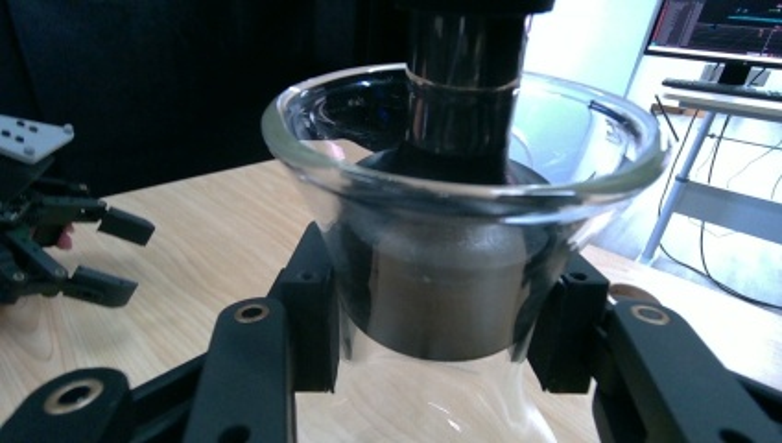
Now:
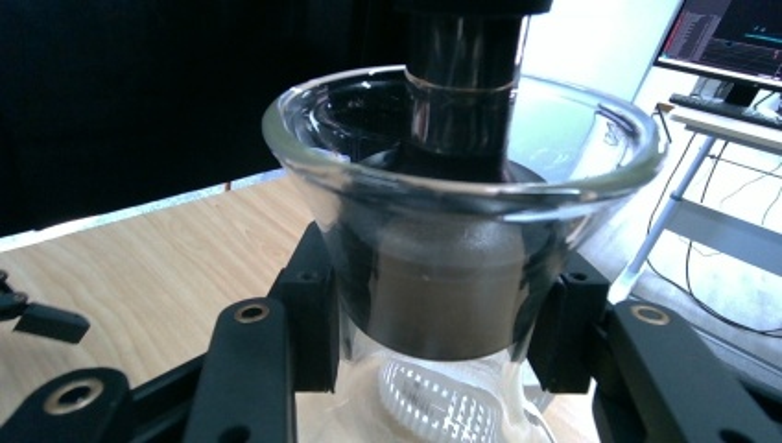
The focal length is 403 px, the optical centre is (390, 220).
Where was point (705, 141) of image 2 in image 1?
[704, 120]
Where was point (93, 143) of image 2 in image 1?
[126, 156]
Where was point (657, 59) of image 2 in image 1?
[647, 48]
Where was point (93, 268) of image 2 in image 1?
[147, 214]
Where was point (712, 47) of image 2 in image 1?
[699, 31]
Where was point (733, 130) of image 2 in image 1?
[729, 102]
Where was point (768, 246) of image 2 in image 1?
[779, 219]
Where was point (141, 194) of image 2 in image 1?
hidden
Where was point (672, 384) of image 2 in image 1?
on the gripper
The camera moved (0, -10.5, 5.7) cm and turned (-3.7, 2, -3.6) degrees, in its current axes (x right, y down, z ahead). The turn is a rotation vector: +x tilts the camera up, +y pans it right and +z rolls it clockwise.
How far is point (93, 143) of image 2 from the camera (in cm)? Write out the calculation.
Same point in image 1: (126, 156)
Lens distortion: small
Without the rotation = (126, 156) rotated by (3.7, -2, 3.6) degrees = (107, 109)
Shift in y = 109 - 143 = -34 px
Pixels from centre = 109 - 220 = -111 px
Depth = (focal length × move down - pixels from centre × move ahead) / shift = (403 × (-10.5) - (-111) × 5.7) / (-34) = (-4231.5 - (-632.7)) / (-34) = -3598.8 / (-34) = 105.8 cm
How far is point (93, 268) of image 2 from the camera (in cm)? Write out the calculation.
Same point in image 1: (147, 214)
Lens distortion: small
Without the rotation = (147, 214) rotated by (3.7, -2, 3.6) degrees = (128, 171)
Shift in y = 171 - 268 = -97 px
Pixels from centre = 171 - 220 = -49 px
Depth = (focal length × move down - pixels from centre × move ahead) / shift = (403 × (-10.5) - (-49) × 5.7) / (-97) = (-4231.5 - (-279.3)) / (-97) = -3952.2 / (-97) = 40.7 cm
